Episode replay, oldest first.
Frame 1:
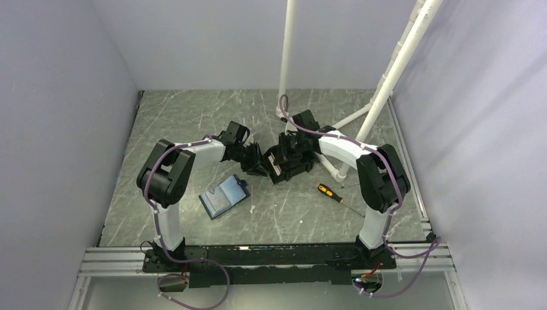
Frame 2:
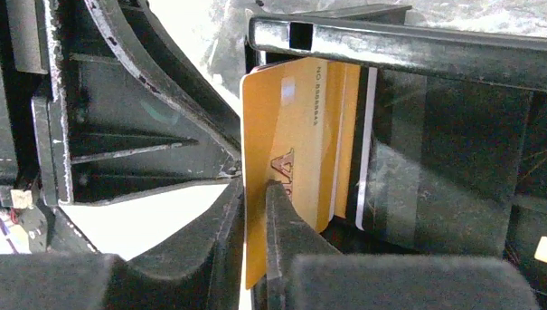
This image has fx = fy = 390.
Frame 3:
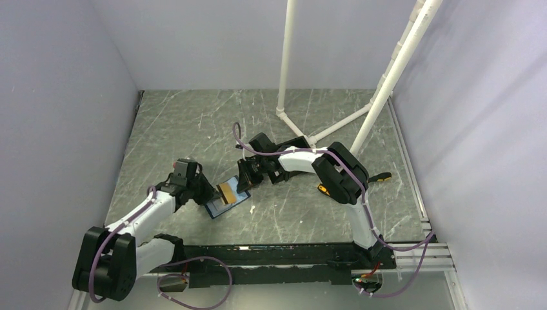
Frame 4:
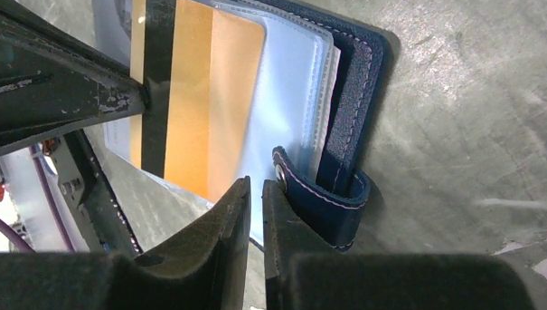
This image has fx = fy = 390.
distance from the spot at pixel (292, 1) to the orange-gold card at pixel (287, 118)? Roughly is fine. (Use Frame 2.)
approx. 7 cm

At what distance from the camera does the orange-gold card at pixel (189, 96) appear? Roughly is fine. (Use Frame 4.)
approx. 16 cm

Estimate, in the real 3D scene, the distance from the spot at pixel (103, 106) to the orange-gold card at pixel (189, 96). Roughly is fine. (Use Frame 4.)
approx. 4 cm

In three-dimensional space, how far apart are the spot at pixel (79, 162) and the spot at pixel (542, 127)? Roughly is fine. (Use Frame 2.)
approx. 17 cm

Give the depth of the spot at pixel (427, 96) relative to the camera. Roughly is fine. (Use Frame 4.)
approx. 10 cm

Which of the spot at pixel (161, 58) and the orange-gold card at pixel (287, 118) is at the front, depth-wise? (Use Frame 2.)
the orange-gold card at pixel (287, 118)

